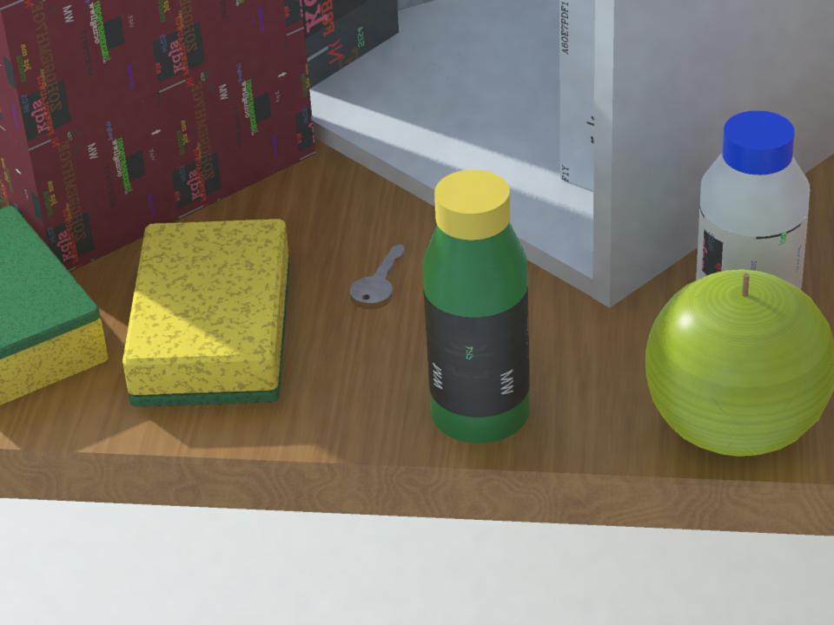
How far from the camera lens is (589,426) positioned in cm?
89.0

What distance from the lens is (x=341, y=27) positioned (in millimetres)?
1086

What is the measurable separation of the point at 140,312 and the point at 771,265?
279 millimetres

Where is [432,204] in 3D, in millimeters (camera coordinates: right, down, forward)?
(7, -53, 1020)

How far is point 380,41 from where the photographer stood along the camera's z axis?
1116mm

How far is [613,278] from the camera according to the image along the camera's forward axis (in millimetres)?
943

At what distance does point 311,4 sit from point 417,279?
0.174 meters

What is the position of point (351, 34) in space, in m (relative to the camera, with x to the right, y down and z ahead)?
(-0.035, -0.147, 1.094)

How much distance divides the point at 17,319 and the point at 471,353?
209mm

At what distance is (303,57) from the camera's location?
1020mm

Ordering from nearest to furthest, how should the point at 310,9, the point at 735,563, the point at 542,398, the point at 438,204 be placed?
the point at 438,204 < the point at 542,398 < the point at 310,9 < the point at 735,563

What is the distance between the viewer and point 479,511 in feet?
2.906

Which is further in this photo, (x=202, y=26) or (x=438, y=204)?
(x=202, y=26)

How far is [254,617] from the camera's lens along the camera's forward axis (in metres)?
1.906

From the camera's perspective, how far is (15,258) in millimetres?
950

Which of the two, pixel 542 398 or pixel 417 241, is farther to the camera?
pixel 417 241

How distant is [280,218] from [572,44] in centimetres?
16.9
